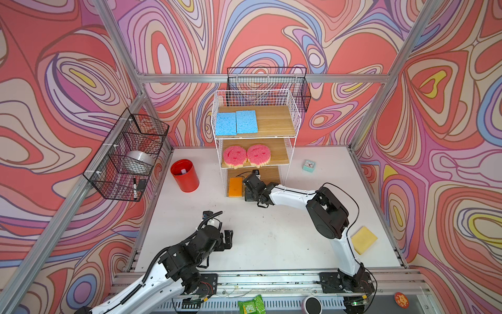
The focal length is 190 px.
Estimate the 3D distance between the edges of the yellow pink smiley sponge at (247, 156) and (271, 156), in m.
0.103
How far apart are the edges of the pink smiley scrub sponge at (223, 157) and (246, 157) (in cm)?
9.7
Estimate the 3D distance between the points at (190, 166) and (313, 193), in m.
0.618
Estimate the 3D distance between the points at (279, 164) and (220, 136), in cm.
28.7
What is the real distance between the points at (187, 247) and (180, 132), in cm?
79.1
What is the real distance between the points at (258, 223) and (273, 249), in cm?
13.3
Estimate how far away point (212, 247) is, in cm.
60.8
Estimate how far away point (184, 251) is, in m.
0.564
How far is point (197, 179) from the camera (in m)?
1.070
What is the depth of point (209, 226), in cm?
61.4
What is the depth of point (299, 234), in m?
0.878
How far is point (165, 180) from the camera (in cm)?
106.9
